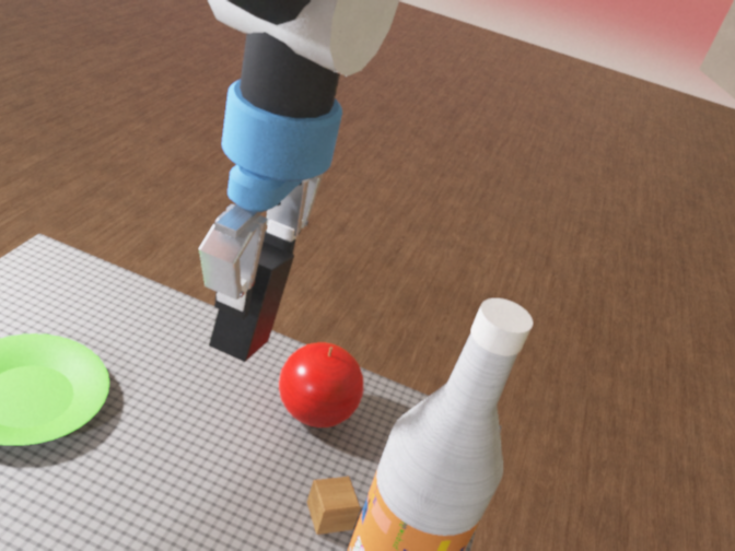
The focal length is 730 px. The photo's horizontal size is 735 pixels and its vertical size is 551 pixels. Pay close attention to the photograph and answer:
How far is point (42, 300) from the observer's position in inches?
30.27

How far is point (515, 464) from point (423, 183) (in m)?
1.274

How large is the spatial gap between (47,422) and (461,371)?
0.407 metres

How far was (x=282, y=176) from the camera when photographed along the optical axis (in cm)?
45.3

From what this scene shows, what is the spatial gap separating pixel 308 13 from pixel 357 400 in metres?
0.404

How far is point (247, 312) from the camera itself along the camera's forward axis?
0.517 m

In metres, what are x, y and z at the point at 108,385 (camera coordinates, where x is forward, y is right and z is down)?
(0.672, -0.242, 0.103)

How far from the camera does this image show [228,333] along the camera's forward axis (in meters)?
0.546

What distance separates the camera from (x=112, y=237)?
1.927 metres

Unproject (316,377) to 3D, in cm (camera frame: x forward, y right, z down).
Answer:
(67.1, -4.7, 9.5)

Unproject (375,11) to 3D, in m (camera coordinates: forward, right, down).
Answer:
(0.416, 0.005, -0.151)

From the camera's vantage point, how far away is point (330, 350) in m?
0.683

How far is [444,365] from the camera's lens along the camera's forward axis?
1820 mm

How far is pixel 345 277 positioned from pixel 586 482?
823 millimetres

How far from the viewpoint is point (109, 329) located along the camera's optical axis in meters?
0.757

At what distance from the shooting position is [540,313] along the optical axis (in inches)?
83.26

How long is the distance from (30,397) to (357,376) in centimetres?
30.1

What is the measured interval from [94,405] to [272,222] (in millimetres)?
254
